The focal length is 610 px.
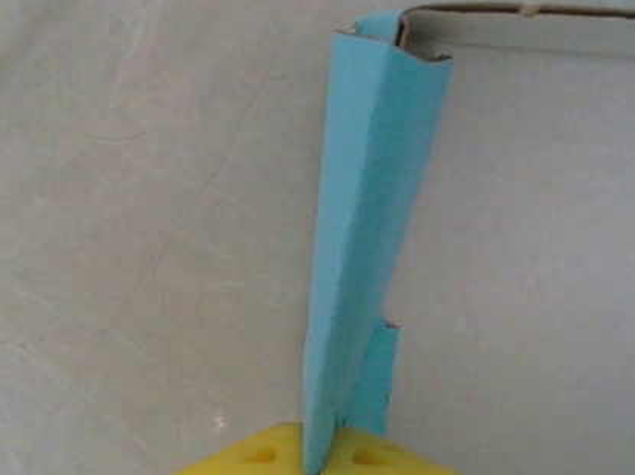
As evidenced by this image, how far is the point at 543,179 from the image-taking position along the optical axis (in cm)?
9.6

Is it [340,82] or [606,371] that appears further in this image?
[606,371]

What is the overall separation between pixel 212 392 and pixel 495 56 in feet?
0.23

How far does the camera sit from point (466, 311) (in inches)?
4.03

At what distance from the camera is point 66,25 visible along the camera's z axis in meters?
0.08

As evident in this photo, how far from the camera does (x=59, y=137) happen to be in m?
0.09

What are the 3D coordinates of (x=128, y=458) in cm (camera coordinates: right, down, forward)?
(-3.4, 3.9, 10.6)

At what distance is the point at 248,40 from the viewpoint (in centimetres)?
8.6

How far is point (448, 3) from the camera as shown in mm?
87

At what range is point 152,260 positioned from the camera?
0.10 metres

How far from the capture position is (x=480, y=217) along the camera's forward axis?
0.10 m

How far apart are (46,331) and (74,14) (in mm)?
50

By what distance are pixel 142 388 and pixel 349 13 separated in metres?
0.07

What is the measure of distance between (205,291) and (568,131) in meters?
0.06

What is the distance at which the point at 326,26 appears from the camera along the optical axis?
8.7 centimetres

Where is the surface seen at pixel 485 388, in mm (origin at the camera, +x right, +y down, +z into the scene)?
(30, 27, 108)

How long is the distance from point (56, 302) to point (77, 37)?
0.135 ft

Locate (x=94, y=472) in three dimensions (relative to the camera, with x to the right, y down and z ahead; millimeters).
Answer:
(-40, 42, 107)

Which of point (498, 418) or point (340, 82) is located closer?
point (340, 82)

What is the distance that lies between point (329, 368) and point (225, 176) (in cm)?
3.3
